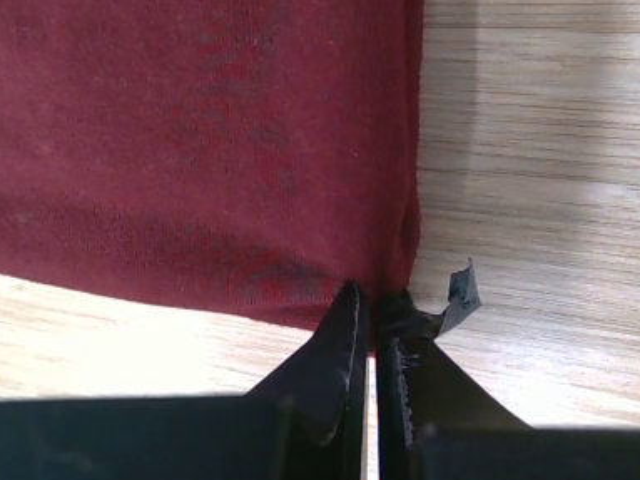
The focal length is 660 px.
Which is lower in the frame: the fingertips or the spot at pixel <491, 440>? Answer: the spot at pixel <491, 440>
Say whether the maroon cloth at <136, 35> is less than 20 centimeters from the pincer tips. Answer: yes
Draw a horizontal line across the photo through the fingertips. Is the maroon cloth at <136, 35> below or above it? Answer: above
